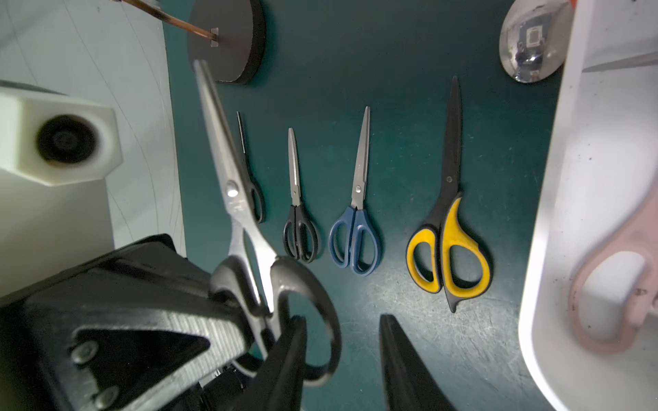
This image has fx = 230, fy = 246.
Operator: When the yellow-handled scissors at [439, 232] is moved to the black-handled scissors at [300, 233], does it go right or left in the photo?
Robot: left
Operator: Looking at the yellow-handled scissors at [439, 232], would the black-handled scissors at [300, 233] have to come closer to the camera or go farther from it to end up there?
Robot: closer
